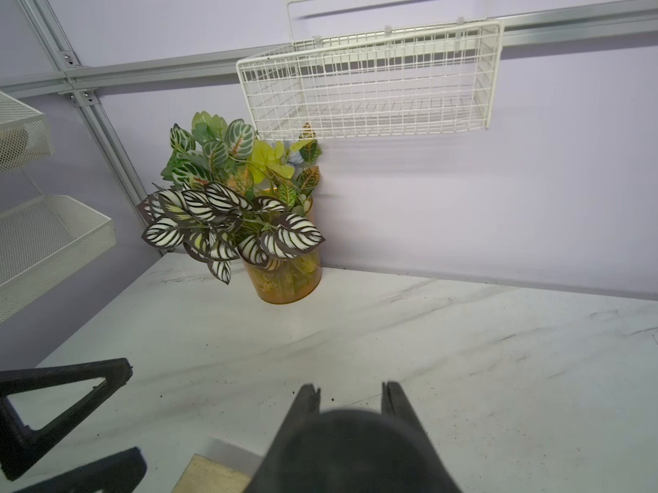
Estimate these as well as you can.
Assess if the surface at (22, 79) is at a larger distance from the camera than the surface at (599, 304). True or false? -> True.
What is the direct line distance between the surface at (242, 461) and the surface at (258, 279)? -> 26.6 cm.
Guess how far the surface at (613, 289) is from the lens. -> 47.9 cm.
whats closer to the camera the surface at (405, 154) or the surface at (285, 254) -> The surface at (285, 254).
